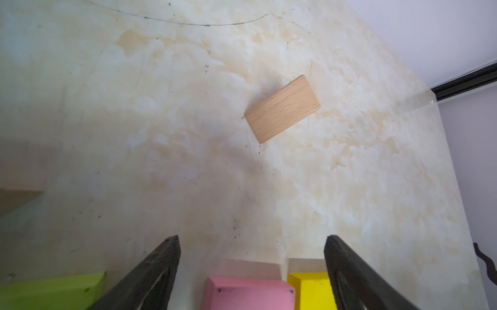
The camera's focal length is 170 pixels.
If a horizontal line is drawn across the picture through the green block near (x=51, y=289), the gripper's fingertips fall above it.
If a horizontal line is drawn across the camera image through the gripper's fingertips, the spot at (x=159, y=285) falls below it.
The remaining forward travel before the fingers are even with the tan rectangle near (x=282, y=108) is 7.9 cm.
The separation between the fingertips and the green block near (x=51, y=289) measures 8.4 cm.
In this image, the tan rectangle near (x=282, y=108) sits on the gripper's right.
